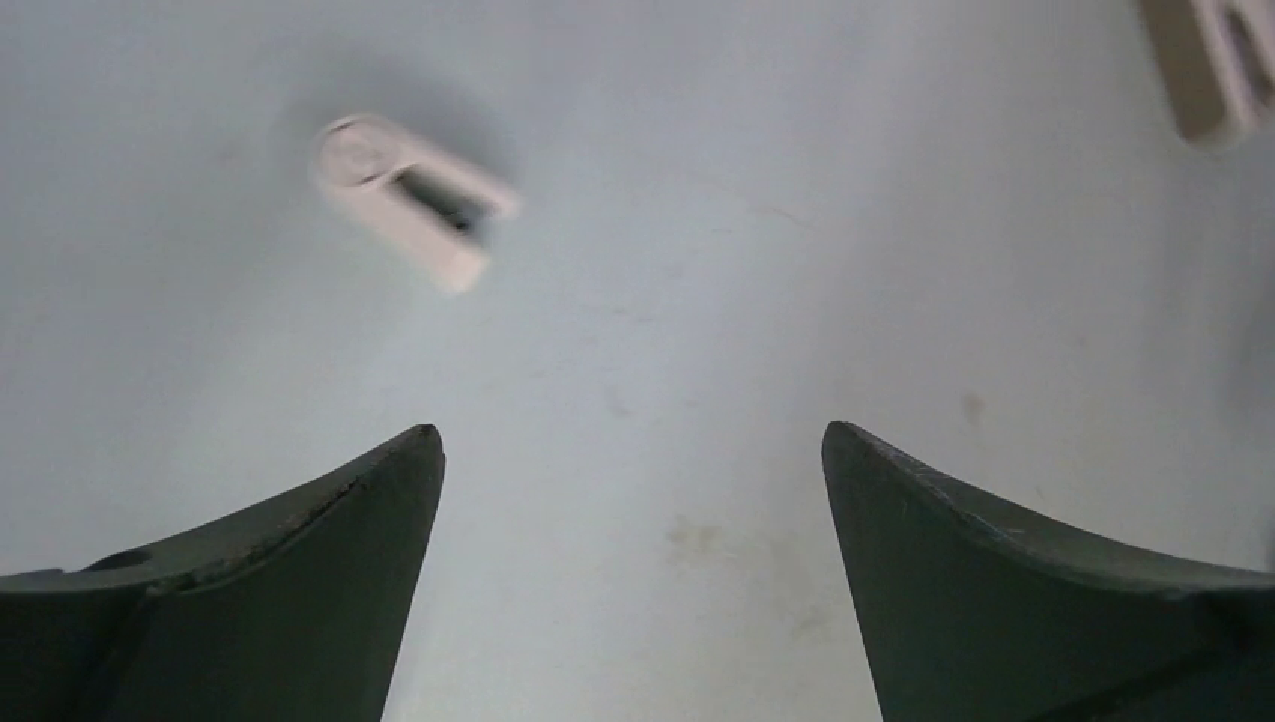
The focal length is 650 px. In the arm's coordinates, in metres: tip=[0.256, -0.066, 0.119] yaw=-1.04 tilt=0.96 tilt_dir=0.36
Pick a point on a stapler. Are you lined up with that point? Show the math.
Stapler: pixel (412, 200)
Where the gripper would land if it went straight down: (570, 421)
Gap right in the image ≈ -0.058 m
Gap up in the image ≈ 0.079 m
Image right, in the arm's axes = (cos(yaw), sin(yaw)) = (cos(-1.04), sin(-1.04)) = (0.506, -0.862)
Image up, in the arm's axes = (-sin(yaw), cos(yaw)) = (0.862, 0.506)
Move = gap right × image right + gap up × image up = -0.058 × (0.506, -0.862) + 0.079 × (0.862, 0.506) = (0.039, 0.090) m
New position = tip + move = (0.256, -0.066) + (0.039, 0.090) = (0.295, 0.024) m
Distance to move = √(0.039² + 0.090²) = 0.098 m
Lined up (within 0.02 m)? 0.098 ≥ 0.02, so no
